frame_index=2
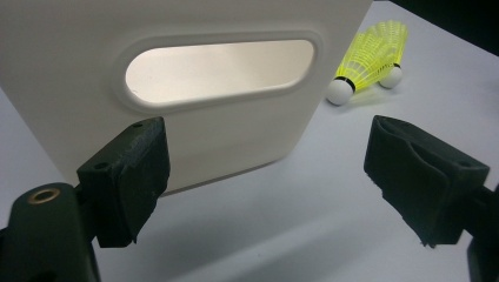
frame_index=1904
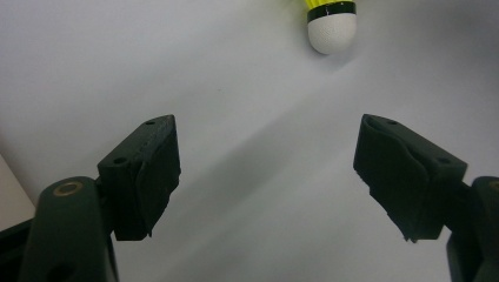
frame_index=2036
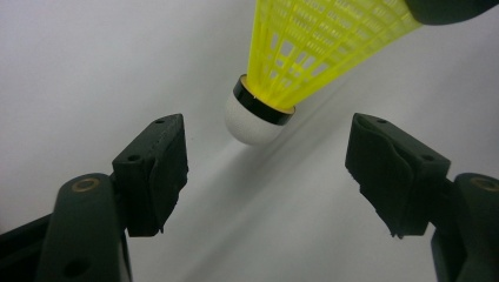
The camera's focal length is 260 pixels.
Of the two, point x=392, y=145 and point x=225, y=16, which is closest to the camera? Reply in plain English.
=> Checking point x=392, y=145 against point x=225, y=16, the one with less depth is point x=392, y=145.
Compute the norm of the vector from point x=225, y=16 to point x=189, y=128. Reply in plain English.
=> The 3D distance between point x=225, y=16 and point x=189, y=128 comes to 7.5cm.
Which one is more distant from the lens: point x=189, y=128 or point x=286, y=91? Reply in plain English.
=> Comparing point x=189, y=128 with point x=286, y=91, the object at greater depth is point x=189, y=128.
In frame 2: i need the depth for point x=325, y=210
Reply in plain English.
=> As far as I can tell, point x=325, y=210 is 18.2cm from the camera.
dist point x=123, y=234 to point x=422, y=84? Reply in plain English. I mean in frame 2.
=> The distance from point x=123, y=234 to point x=422, y=84 is 40.7cm.
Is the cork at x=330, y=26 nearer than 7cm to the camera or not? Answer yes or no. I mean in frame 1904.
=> no
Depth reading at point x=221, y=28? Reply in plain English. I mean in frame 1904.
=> Along the camera's viewing axis, point x=221, y=28 is 15.2cm out.
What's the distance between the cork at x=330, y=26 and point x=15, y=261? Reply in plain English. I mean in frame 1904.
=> Taking depth into account, the cork at x=330, y=26 and point x=15, y=261 are 15.3cm apart.
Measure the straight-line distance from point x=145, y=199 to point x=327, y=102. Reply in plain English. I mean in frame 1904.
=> A string stretched from point x=145, y=199 to point x=327, y=102 would measure 11.7cm.
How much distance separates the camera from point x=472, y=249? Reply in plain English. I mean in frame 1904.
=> Seen from the camera, point x=472, y=249 lies at a depth of 6.0cm.
